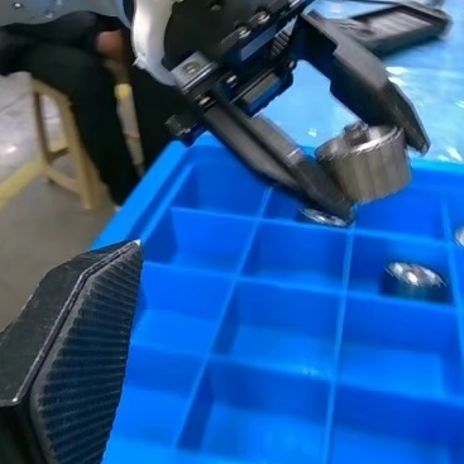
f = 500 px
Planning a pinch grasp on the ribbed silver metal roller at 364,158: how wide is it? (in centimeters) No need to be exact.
3 centimeters

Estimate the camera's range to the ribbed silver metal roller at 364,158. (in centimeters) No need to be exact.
19 centimeters

